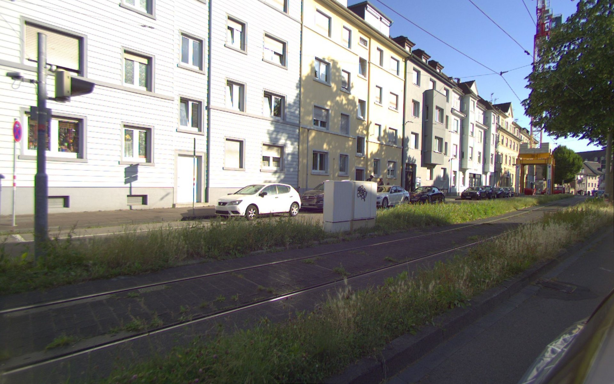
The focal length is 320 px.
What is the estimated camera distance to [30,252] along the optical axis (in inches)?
171

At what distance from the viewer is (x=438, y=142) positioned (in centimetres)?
3522

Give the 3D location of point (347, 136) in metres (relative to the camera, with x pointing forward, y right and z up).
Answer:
(23.97, 3.38, 3.78)

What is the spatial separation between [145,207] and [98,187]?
1.94m

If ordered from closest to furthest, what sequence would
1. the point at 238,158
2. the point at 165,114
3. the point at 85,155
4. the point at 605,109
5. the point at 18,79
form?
the point at 18,79
the point at 85,155
the point at 165,114
the point at 238,158
the point at 605,109

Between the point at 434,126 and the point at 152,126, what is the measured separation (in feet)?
93.8

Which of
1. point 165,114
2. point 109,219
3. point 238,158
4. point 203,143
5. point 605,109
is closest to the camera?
point 109,219

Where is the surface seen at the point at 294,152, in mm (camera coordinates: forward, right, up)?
(19903, -519, 2138)

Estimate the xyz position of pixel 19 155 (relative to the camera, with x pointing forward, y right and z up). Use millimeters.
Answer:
(10572, -9445, 1042)

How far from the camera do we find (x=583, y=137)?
93.4 feet

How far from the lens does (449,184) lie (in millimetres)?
39626

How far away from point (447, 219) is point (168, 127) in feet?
41.0

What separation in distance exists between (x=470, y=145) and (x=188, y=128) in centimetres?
3947

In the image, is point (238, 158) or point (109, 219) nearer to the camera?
point (109, 219)

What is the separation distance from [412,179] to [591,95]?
15.8 m

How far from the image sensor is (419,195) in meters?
24.3

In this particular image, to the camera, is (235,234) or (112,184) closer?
(235,234)

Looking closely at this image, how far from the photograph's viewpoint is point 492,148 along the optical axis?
168 feet

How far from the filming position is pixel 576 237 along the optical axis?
829 centimetres

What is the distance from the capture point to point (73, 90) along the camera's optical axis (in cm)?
486

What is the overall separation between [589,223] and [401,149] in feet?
67.1

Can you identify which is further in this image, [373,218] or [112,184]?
[112,184]

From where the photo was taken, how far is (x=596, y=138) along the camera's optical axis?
94.4 ft
